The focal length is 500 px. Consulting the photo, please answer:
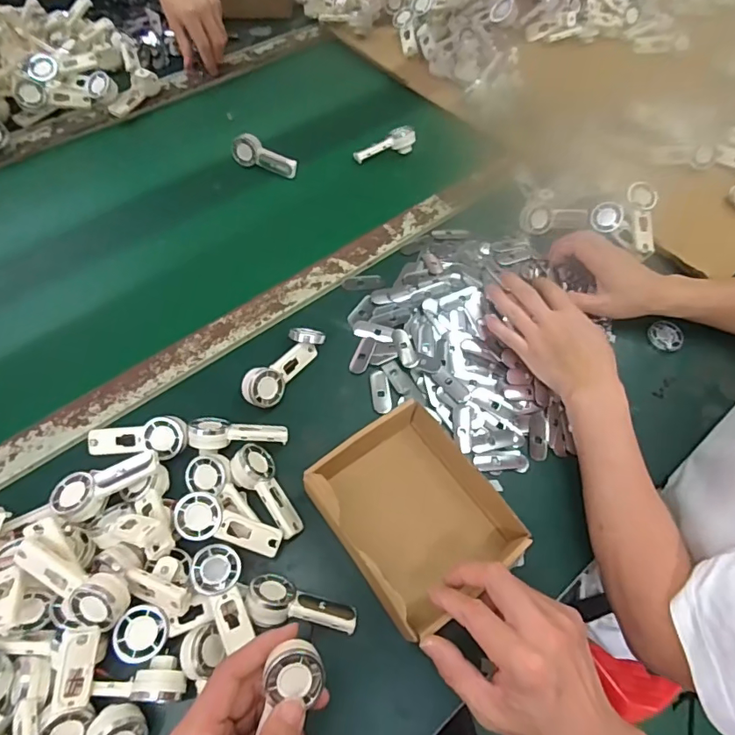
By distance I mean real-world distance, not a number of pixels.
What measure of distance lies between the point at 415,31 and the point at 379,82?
11.6cm

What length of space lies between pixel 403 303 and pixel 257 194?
0.938 feet

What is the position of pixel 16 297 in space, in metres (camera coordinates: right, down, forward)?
(-0.425, -0.084, 0.611)

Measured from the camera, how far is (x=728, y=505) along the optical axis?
16.87 inches

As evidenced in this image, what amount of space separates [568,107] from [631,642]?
74.1cm

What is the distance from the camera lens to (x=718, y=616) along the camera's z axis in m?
0.357

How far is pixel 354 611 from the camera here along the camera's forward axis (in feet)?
1.413

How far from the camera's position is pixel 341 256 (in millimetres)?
642

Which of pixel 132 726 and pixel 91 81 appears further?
pixel 91 81

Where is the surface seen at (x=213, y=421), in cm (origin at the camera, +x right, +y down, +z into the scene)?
(-15.2, 5.3, 49.9)

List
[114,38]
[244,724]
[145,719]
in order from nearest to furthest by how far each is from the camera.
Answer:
[244,724]
[145,719]
[114,38]

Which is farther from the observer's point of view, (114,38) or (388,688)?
(114,38)

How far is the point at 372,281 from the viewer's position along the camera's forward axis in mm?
622

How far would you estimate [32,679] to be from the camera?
14.80 inches

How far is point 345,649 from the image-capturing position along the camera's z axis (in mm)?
443

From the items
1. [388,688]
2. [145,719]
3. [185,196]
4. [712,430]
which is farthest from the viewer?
[185,196]

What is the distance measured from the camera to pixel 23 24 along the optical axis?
779mm

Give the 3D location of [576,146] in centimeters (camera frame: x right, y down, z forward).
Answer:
(30.6, -32.3, 73.9)

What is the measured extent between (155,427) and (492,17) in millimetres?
843

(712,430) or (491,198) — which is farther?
(491,198)

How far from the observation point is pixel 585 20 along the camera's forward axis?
837 millimetres

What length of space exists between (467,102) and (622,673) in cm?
85.8

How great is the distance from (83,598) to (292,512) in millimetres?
175
